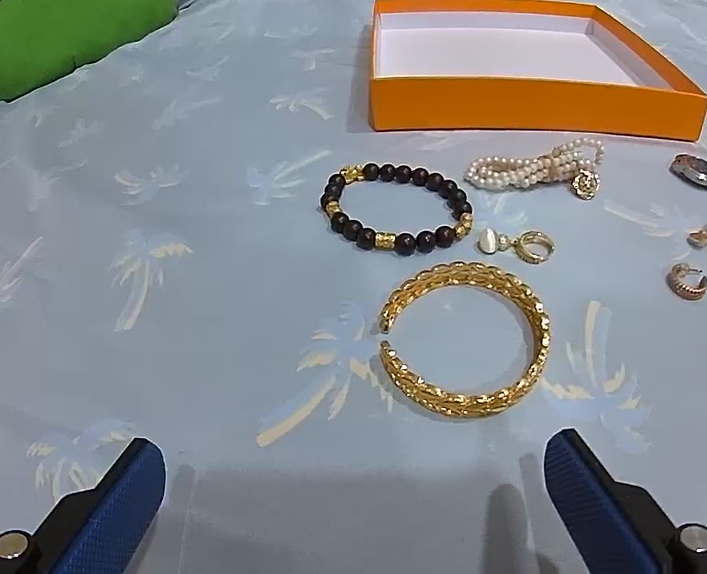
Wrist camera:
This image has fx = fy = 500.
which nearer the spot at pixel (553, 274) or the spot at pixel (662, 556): spot at pixel (662, 556)
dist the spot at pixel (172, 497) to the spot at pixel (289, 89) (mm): 283
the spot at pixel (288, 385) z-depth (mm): 157
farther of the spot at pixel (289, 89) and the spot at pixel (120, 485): spot at pixel (289, 89)
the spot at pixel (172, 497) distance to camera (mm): 131
